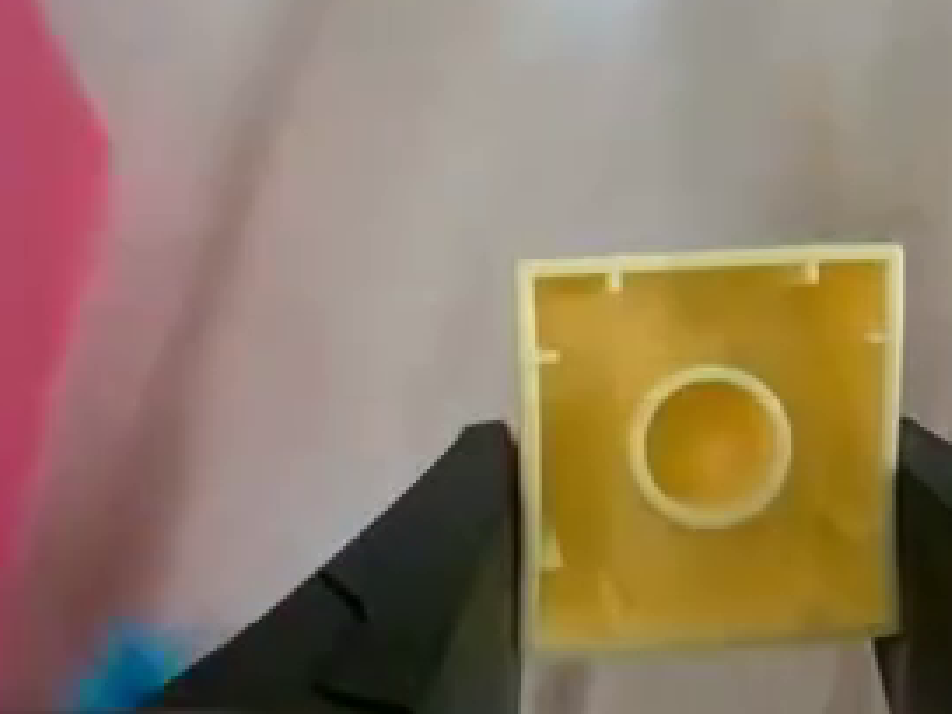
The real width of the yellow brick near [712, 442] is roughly 3 centimeters.
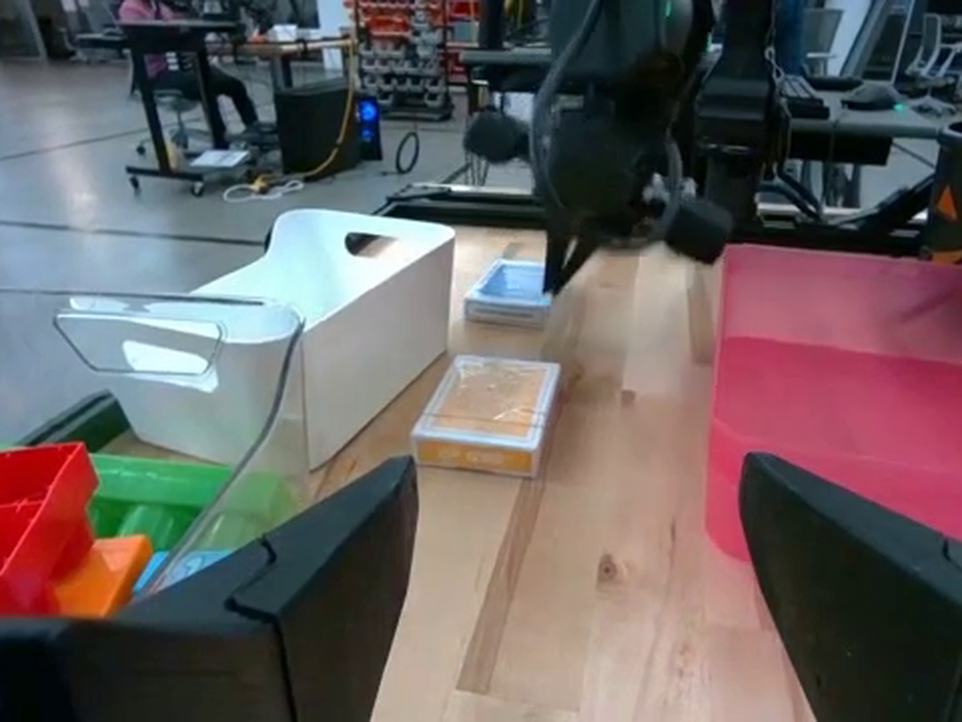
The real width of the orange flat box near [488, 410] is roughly 7 centimeters.
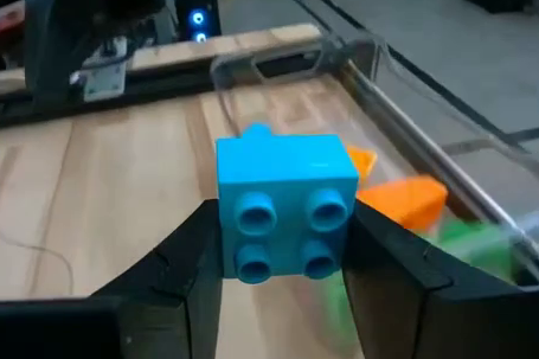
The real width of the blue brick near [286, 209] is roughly 3 centimeters.
